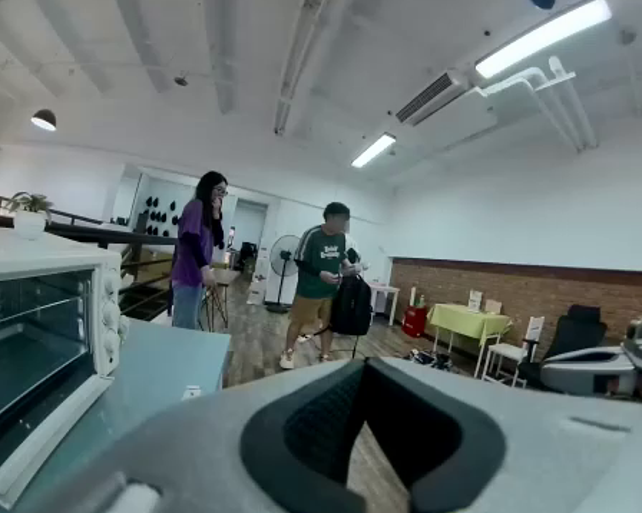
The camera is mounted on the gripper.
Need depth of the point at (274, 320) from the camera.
About 3.384m
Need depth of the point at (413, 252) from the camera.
About 3.934m
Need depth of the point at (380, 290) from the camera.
About 3.965m
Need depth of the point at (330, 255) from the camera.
About 1.861m
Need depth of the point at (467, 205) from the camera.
About 2.825m
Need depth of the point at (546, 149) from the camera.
About 1.612m
